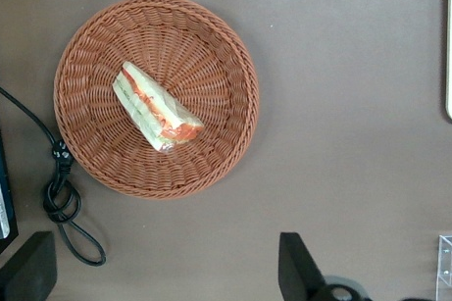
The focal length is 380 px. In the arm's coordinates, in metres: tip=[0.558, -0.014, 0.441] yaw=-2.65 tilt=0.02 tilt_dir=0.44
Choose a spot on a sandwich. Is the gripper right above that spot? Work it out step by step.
Sandwich: at (158, 107)
Going straight down, the gripper lands at: (195, 105)
Error right in the picture ≈ -0.046 m
Error up in the picture ≈ 0.010 m
Picture right, in the arm's axes = (cos(yaw), sin(yaw)) = (cos(-2.65), sin(-2.65)) = (-0.882, -0.472)
Picture up, in the arm's axes = (-sin(yaw), cos(yaw)) = (0.472, -0.882)
Move = error right × picture right + error up × picture up = -0.046 × (-0.882, -0.472) + 0.010 × (0.472, -0.882) = (0.045, 0.013) m
New position = tip + move = (0.558, -0.014) + (0.045, 0.013) = (0.603, -0.001) m
Distance to move = √(0.045² + 0.013²) = 0.047 m
Lined up (within 0.02 m)? 0.047 ≥ 0.02, so no
